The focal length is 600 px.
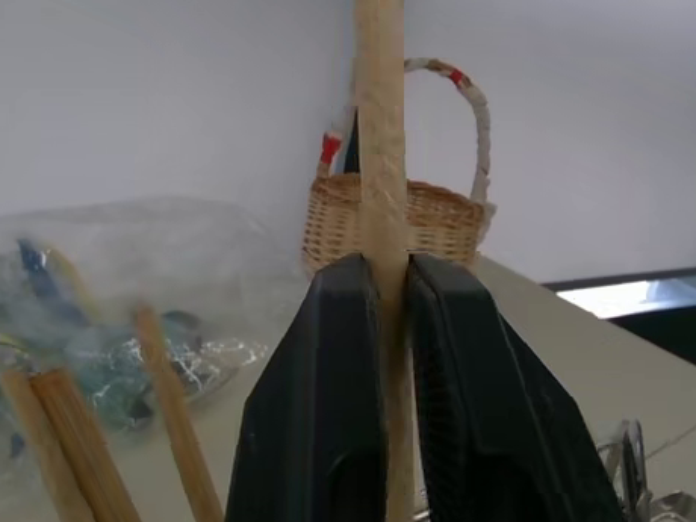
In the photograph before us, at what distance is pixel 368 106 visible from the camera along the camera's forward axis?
0.314 ft

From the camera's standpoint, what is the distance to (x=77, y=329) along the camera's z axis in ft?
1.41

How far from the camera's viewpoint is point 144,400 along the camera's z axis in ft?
1.32

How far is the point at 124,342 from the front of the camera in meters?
0.42

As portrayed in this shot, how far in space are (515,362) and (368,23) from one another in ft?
0.19

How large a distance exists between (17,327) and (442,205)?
50.0 cm

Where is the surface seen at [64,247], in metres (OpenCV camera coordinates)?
(-0.234, -0.011, 0.485)

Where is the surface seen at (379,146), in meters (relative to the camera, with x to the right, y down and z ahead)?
(0.005, -0.019, 0.095)

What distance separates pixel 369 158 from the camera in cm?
9.6

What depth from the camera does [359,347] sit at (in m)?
0.07

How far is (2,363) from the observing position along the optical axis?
0.38 metres

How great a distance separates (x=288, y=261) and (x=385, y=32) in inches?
17.40

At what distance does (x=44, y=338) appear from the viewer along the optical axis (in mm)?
411

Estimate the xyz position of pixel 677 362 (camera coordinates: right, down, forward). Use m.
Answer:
(0.398, 0.122, 0.734)

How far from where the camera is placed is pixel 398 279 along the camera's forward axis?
9.6cm
